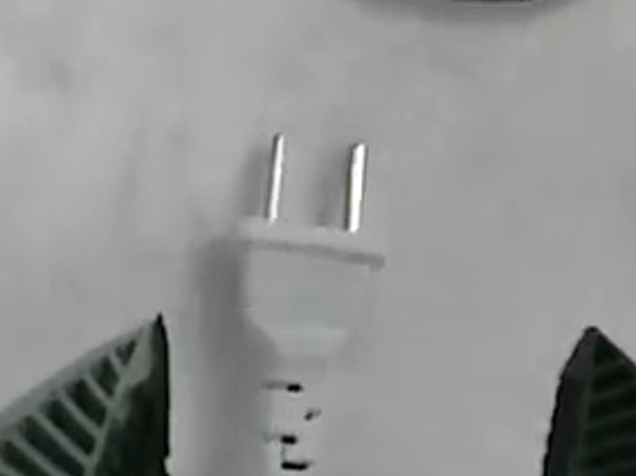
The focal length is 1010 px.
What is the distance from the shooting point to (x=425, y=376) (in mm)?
169

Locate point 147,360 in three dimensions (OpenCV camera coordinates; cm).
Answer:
(-2.0, 1.4, 11.8)

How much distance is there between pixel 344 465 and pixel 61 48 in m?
0.081

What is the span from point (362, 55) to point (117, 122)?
0.042 meters

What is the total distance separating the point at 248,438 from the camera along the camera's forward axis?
164mm

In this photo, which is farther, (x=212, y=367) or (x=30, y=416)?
(x=212, y=367)

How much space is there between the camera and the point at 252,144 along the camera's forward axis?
0.165m

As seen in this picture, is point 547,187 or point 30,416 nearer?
point 30,416

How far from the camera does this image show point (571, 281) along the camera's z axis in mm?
172

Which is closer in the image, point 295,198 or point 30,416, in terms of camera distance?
point 30,416

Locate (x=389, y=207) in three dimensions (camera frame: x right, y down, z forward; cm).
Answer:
(1.2, -0.5, 16.8)

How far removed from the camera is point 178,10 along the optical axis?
0.163m

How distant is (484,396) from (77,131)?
79 millimetres

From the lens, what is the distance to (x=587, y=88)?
17.3 cm

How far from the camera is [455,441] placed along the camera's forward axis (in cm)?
16.9

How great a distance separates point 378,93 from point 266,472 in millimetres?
64

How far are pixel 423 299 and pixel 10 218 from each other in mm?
68

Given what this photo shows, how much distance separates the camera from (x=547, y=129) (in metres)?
0.172

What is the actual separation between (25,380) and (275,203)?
1.91 inches

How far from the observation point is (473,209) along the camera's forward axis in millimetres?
170

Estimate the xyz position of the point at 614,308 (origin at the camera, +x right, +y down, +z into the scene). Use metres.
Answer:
(0.048, 0.011, 0.173)
